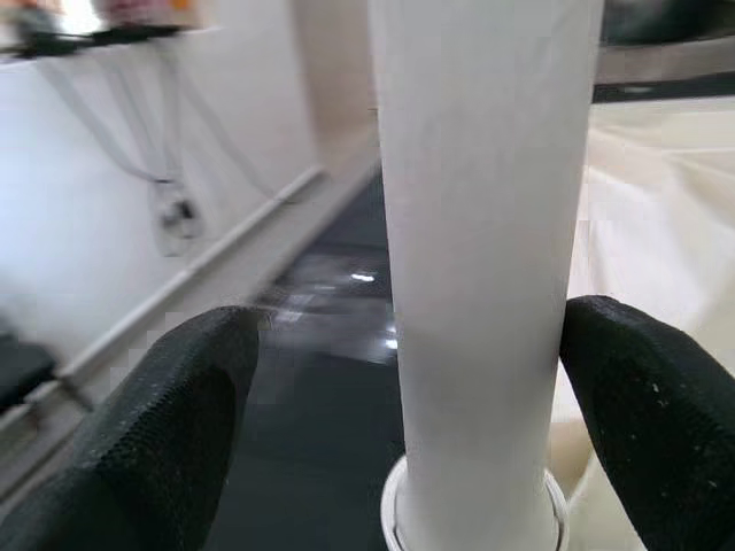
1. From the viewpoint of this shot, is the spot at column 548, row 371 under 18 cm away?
yes
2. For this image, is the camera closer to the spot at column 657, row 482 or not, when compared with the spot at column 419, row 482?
yes
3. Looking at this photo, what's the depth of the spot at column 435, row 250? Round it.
about 8 cm
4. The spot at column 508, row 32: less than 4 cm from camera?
no
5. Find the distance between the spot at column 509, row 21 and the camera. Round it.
about 6 cm
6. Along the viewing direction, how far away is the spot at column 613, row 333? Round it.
about 8 cm
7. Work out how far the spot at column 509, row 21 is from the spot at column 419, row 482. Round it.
about 9 cm
